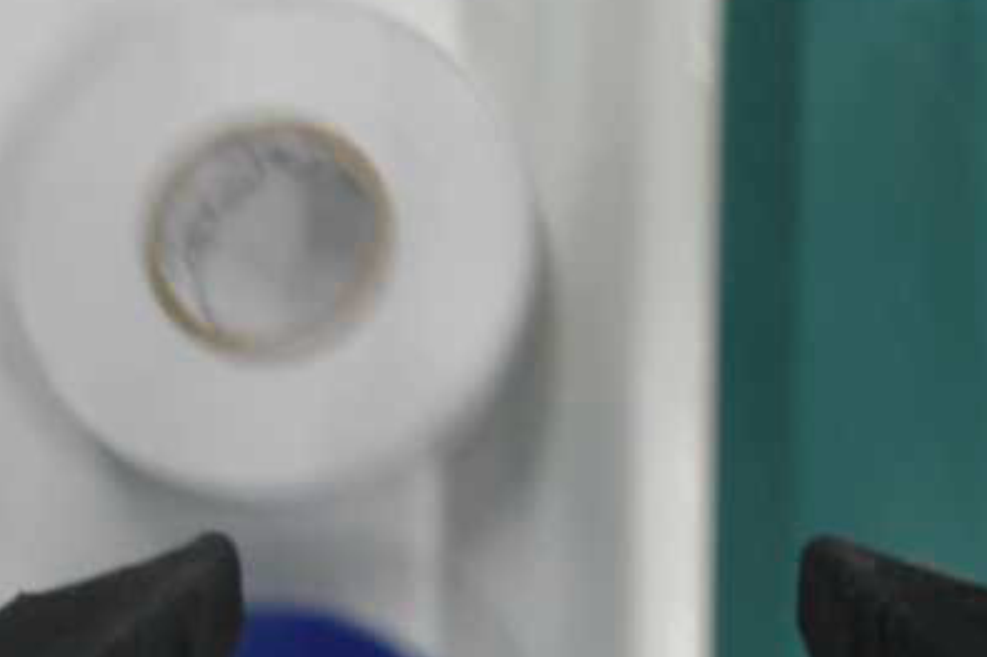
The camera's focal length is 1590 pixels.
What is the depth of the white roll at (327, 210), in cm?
23.1
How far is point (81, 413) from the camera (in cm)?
23.1
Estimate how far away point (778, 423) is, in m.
0.238
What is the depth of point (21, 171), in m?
0.257
